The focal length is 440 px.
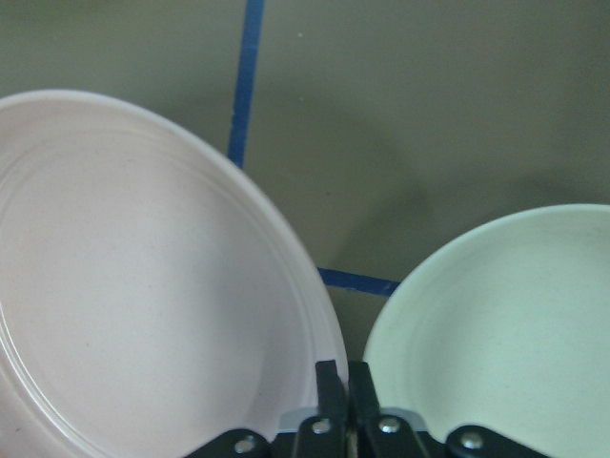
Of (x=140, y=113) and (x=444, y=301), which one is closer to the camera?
(x=140, y=113)

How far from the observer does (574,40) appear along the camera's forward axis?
0.22m

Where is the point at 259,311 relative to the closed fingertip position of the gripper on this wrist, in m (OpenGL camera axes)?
(-0.031, 0.027, -0.008)

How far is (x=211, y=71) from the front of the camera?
0.24m

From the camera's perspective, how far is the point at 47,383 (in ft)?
0.65

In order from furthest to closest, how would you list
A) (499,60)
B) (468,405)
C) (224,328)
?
(468,405), (499,60), (224,328)

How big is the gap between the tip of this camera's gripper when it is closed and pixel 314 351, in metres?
0.02

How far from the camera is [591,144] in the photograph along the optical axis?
0.735 ft

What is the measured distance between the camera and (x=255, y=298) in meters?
0.17

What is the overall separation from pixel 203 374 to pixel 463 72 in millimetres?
191

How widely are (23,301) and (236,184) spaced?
4.19 inches

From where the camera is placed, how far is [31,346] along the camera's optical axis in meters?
0.20

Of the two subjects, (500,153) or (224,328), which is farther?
(500,153)

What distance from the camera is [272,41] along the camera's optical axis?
0.24 m

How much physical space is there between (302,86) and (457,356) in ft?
0.56

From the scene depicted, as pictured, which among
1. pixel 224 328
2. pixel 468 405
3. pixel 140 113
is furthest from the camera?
pixel 468 405

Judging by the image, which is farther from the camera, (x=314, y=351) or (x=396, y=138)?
(x=396, y=138)

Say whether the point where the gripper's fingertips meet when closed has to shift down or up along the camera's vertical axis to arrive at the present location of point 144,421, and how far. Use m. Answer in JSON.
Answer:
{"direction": "down", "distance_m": 0.026}

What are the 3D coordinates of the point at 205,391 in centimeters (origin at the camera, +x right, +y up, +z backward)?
(-4.3, -6.8, -18.2)

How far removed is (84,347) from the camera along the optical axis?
19.0cm

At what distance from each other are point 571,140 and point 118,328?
0.768 feet

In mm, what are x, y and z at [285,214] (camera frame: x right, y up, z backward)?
(-14, 8, -254)

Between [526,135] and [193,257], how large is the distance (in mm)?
177

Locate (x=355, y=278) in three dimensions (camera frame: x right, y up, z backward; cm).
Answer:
(2.7, -2.8, -25.0)

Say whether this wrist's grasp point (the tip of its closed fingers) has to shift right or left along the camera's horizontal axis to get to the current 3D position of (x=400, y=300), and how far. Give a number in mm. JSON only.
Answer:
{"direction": "right", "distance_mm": 37}

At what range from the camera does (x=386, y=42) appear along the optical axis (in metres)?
0.23

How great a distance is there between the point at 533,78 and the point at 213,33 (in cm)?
16.9
